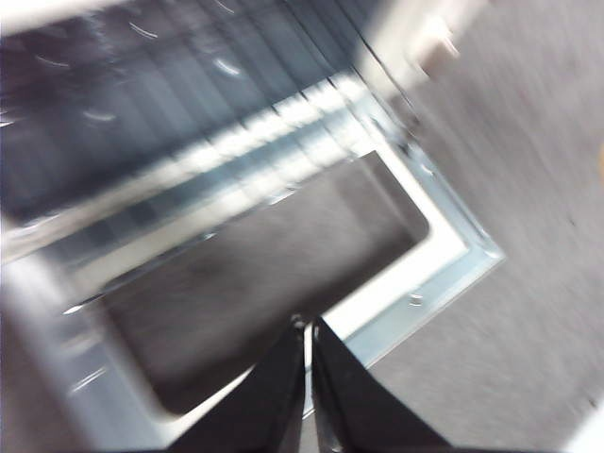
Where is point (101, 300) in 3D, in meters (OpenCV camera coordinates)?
(-0.137, 0.048, 0.284)

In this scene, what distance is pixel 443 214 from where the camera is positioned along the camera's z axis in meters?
0.32

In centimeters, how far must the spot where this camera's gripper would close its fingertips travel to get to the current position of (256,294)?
18.4

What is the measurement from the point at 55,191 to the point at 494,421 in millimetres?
353

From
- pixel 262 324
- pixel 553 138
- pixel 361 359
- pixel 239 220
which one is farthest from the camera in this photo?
pixel 553 138

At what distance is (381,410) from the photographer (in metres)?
0.07

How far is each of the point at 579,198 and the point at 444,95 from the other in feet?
0.55

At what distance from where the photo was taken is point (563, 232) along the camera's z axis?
1.328 feet

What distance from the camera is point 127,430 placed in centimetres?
23.5

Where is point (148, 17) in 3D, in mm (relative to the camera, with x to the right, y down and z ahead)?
(-129, -169, 347)

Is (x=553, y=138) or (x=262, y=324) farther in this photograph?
(x=553, y=138)

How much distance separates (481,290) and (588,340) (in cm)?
10.6

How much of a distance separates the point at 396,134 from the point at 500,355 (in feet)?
0.68

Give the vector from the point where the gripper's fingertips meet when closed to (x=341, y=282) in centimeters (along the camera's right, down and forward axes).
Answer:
(2.5, 1.6, 19.8)

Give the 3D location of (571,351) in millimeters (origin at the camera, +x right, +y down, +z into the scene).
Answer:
(220, 105, 362)

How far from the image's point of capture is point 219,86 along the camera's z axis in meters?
0.34

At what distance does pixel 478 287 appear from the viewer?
36.0 cm

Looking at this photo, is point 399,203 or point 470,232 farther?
point 399,203

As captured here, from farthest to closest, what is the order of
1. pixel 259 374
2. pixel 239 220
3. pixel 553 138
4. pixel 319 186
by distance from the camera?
1. pixel 553 138
2. pixel 319 186
3. pixel 239 220
4. pixel 259 374

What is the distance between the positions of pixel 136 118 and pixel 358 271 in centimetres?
20.1

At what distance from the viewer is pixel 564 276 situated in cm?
38.7

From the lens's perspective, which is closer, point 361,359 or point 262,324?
point 361,359

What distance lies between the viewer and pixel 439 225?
31.8 centimetres

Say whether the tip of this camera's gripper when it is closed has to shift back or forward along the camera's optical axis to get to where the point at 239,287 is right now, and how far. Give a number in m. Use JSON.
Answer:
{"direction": "forward", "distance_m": 0.177}

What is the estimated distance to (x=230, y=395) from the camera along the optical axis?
79 mm

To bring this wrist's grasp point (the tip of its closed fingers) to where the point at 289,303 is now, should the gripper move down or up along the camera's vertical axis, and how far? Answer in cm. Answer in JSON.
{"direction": "down", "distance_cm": 2.9}

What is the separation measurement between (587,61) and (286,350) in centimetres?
56.9
